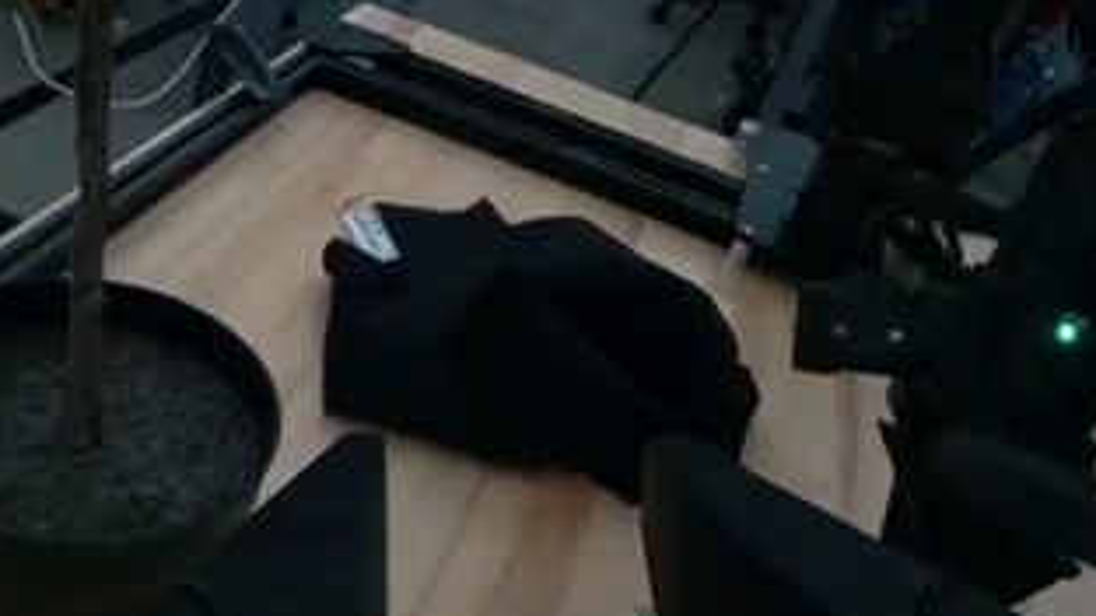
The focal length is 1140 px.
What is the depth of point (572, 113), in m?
0.840
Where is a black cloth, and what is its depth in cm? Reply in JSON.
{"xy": [523, 344], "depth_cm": 50.8}
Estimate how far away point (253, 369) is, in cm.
38.0
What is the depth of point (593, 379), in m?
0.508
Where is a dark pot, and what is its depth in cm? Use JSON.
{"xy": [33, 593], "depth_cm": 31.1}
